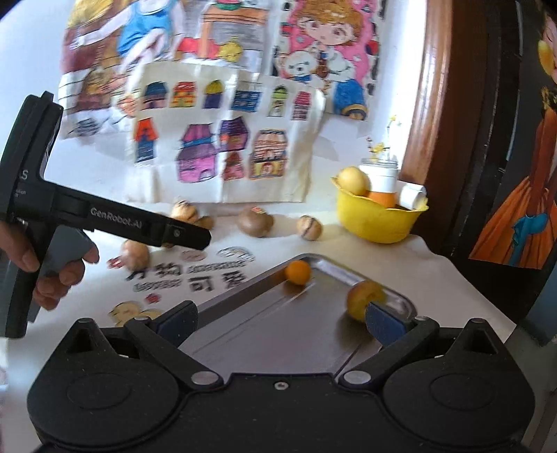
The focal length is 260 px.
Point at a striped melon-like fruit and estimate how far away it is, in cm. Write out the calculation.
Location: (309, 227)
Opposite edges: (296, 224), (322, 232)
Size in the image = √((322 - 296)² + (232 - 224)²) = 27 px
True size ≈ 4.9 cm
Distance = focal length × true size / size in the image = 260 × 4.9 / 27 = 47.2 cm
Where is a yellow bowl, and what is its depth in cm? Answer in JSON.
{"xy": [378, 220], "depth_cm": 45.3}
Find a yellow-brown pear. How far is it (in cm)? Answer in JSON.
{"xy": [360, 299], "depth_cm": 28.6}
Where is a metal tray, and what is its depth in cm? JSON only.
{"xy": [265, 321], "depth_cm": 29.8}
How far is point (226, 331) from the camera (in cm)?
27.5
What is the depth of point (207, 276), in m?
0.353
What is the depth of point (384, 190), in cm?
46.4
